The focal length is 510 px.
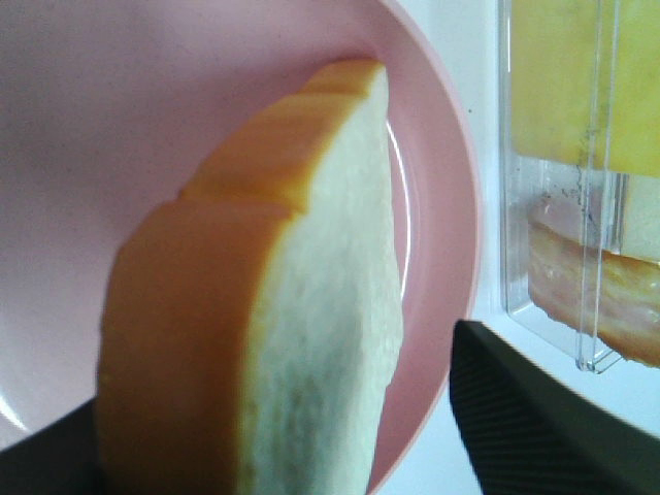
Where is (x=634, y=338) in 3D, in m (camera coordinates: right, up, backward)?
(0.123, -0.046, -0.206)

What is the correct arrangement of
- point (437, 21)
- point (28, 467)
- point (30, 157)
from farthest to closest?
1. point (437, 21)
2. point (30, 157)
3. point (28, 467)

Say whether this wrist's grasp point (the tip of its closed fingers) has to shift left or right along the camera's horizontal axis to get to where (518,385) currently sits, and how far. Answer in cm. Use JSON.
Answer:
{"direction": "right", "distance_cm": 3.3}

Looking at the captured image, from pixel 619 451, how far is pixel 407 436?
14.4 cm

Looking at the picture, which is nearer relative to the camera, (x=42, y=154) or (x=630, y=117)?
(x=42, y=154)

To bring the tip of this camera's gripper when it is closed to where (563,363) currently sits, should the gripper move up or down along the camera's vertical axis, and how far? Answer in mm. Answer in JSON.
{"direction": "down", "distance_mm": 55}

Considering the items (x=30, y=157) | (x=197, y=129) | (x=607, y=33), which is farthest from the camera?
(x=607, y=33)

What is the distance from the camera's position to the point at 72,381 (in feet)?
0.49

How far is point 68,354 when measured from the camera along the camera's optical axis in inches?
5.78

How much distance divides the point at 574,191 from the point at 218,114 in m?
0.14

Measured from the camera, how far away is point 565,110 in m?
0.20

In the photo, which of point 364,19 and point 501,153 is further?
point 501,153

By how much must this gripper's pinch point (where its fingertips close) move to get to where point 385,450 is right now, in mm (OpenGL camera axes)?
(23, -57, -81)

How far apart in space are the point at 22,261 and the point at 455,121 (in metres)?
0.13

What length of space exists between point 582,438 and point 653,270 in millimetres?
149

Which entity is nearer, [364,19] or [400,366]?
[364,19]

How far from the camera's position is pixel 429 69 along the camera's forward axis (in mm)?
157

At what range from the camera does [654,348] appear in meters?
0.20

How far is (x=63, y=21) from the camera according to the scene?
120mm

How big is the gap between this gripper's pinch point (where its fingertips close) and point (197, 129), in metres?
0.08

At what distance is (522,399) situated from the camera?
8.4cm

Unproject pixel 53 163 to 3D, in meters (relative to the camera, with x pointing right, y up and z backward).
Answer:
(-0.070, 0.016, -0.131)

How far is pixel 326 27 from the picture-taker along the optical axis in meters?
0.15

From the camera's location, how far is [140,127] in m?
0.14

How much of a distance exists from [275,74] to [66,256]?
0.08 meters

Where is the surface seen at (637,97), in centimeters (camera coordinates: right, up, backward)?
(10.4, 4.3, -17.3)
